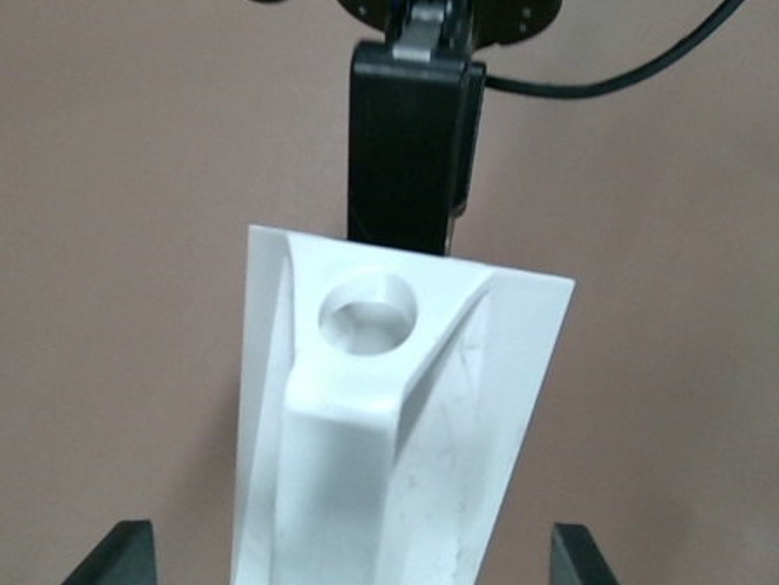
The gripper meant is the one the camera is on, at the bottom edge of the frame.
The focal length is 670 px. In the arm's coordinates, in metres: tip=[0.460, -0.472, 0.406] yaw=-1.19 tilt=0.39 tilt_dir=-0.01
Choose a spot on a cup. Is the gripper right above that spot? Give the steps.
Cup: at (389, 476)
Spot straight below the gripper: (346, 558)
Error right in the image ≈ 0.009 m
Error up in the image ≈ 0.021 m
Image right, in the arm's axes = (cos(yaw), sin(yaw)) = (cos(-1.19), sin(-1.19)) = (0.372, -0.928)
Image up, in the arm's axes = (-sin(yaw), cos(yaw)) = (0.928, 0.372)
Move = error right × image right + error up × image up = 0.009 × (0.372, -0.928) + 0.021 × (0.928, 0.372) = (0.023, -0.001) m
New position = tip + move = (0.460, -0.472) + (0.023, -0.001) = (0.483, -0.473) m
Length of the move = √(0.023² + (-0.001)²) = 0.023 m
Lined up (within 0.02 m)? 0.023 ≥ 0.02, so no
